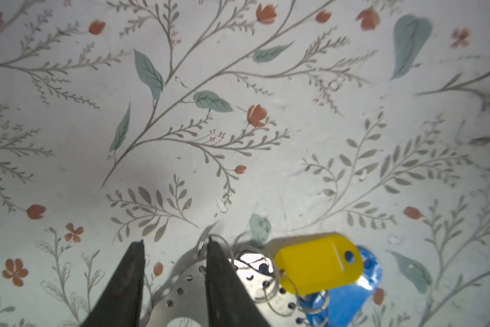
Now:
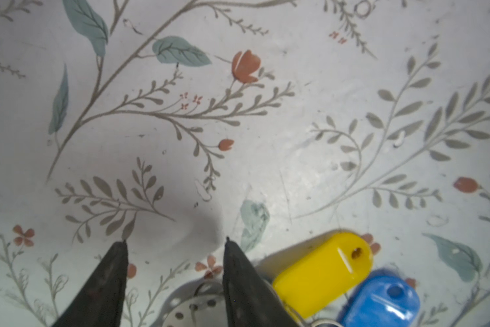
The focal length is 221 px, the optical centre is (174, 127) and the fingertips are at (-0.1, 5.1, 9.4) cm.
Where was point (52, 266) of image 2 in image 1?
[93, 261]
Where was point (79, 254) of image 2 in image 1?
[117, 252]
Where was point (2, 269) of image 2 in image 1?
[49, 261]
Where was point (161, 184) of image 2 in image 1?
[190, 196]
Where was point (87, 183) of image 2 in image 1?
[132, 191]
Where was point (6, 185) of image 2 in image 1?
[67, 189]
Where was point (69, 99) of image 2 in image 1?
[129, 127]
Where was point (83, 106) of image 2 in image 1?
[138, 133]
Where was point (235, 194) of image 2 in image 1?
[246, 209]
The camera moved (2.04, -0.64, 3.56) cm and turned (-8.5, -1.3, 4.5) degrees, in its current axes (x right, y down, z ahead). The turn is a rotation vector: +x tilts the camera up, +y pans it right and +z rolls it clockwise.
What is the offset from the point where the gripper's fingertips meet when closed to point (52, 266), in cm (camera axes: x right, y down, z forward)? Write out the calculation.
Same point in image 1: (93, 261)
Lens distortion: small
Without the rotation = (93, 261) rotated by (8.5, 1.3, -4.5) degrees = (113, 224)
Disparity in x = 113 - 52 = 61 px
Pixels from centre = 113 - 174 = -61 px
Depth = (focal length * move right - pixels from centre * move ahead) / disparity = (221 * 2.04 - (-61) * 3.56) / 61 = (450.84 - (-217.16)) / 61 = 668 / 61 = 11.0 cm
Right of the camera ~ -6.0 cm
Down from the camera ~ 6.5 cm
Offset = (right, down, depth) - fingertips = (-6.0, 6.5, 11.0) - (-0.1, 5.1, 9.4) = (-5.9, 1.4, 1.6) cm
Would the fingertips close on that exact spot? no
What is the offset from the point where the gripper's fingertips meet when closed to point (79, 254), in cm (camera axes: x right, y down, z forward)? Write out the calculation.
Same point in image 1: (117, 252)
Lens distortion: small
Without the rotation = (117, 252) rotated by (8.5, 1.3, -4.5) degrees = (134, 215)
Disparity in x = 134 - 79 = 55 px
Pixels from centre = 134 - 174 = -40 px
Depth = (focal length * move right - pixels from centre * move ahead) / disparity = (221 * 2.04 - (-40) * 3.56) / 55 = (450.84 - (-142.4)) / 55 = 593.24 / 55 = 10.8 cm
Right of the camera ~ -4.6 cm
Down from the camera ~ 5.8 cm
Offset = (right, down, depth) - fingertips = (-4.6, 5.8, 10.8) - (-0.1, 5.1, 9.4) = (-4.5, 0.7, 1.4) cm
Would the fingertips close on that exact spot? maybe
